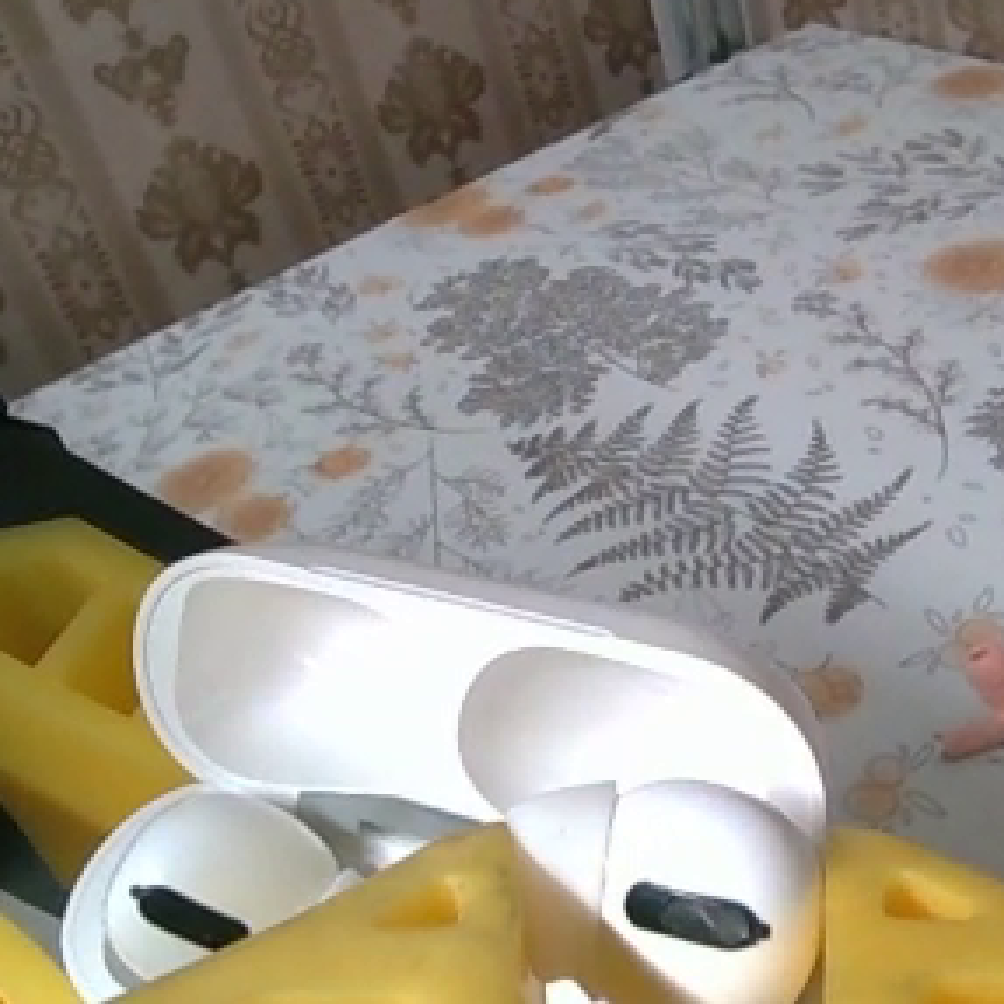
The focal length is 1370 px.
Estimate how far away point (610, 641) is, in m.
0.099
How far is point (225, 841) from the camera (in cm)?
10.3
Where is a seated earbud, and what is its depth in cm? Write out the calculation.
Location: (211, 897)
Edges: (66, 932), (303, 821)
Span in pixels = √((303 - 66)² + (932 - 821)²) = 262 px
Actual span ≈ 2.1 cm
Depth = focal length × actual span / span in pixels = 1370 × 2.1 / 262 = 11.0 cm
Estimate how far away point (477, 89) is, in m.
0.786
